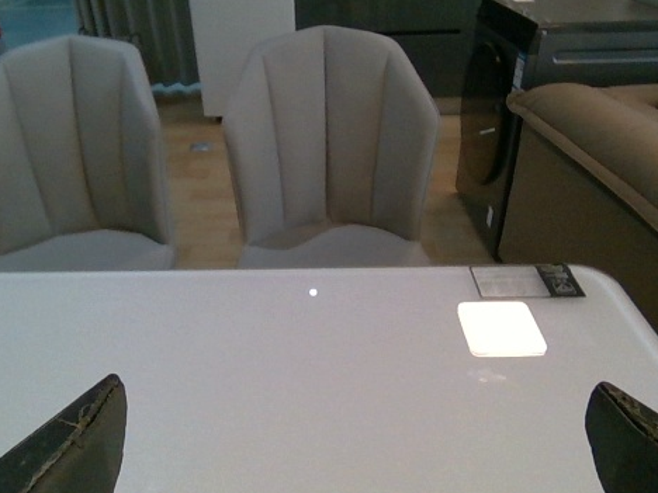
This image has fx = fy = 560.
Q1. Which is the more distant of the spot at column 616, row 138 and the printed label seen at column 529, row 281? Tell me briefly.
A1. Probably the spot at column 616, row 138.

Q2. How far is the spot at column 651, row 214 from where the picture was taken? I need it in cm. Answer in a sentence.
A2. The depth is 113.6 centimetres.

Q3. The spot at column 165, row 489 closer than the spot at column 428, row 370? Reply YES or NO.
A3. YES

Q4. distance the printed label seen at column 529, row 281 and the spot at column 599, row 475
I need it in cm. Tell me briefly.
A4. Around 69.9 centimetres, point to point.

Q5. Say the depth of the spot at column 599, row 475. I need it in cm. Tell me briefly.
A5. 9.9 centimetres.

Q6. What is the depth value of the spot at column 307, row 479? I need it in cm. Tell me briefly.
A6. Maybe 48.7 centimetres.

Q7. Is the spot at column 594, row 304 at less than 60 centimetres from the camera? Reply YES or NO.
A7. NO

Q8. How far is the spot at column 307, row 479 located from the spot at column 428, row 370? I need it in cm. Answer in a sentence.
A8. My estimate is 19.7 centimetres.

